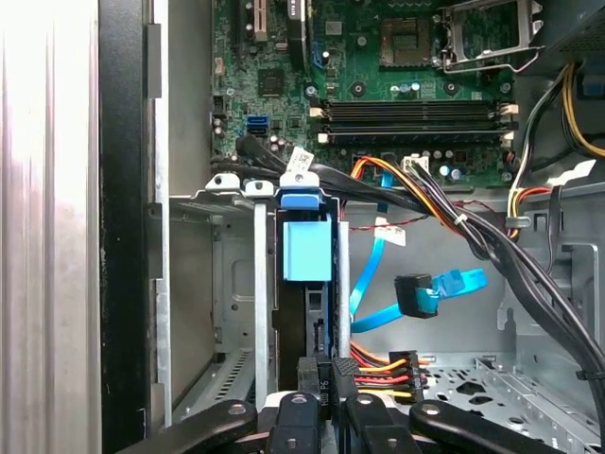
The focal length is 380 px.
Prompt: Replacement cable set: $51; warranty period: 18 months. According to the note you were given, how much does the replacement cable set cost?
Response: $51

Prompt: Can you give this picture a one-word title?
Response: Hardware

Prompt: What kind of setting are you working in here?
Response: Inside an open computer case

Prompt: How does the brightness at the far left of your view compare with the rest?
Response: Much brighter, nearly washed out

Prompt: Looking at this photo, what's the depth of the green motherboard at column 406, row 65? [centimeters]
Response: 30 cm.

